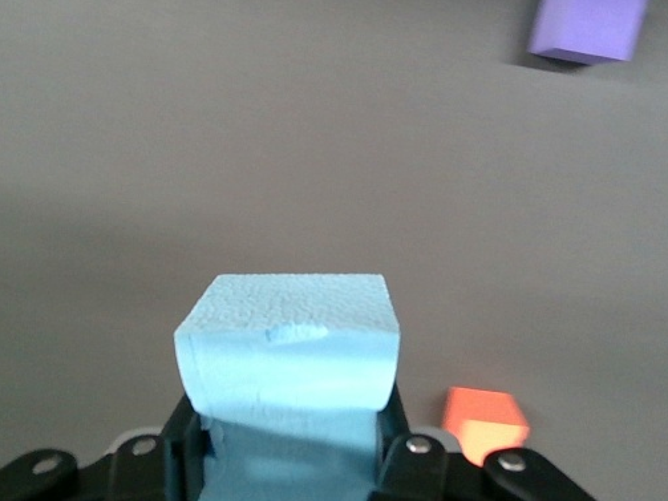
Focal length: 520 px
Of the spot at pixel x=152, y=451 and the orange block at x=484, y=424, which has the smaller depth?
The spot at pixel x=152, y=451.
For this image, determine the depth of the blue block at x=286, y=344. Roughly is fine. Say it as you would aloud.
Five inches.
How much more depth does the spot at pixel x=235, y=219 have than the purple block at x=587, y=16? Roughly is fine. Say it as you would aloud.
Four inches.
If you stretched a string from the spot at pixel x=152, y=451 straight to the orange block at x=484, y=424, how long would it be? Roughly is fine. Say it as you would aloud.
Nineteen inches.
I want to know how far the spot at pixel x=322, y=315 is from the camera. Roughly is fine. Say it as you would aloud.
Six inches.
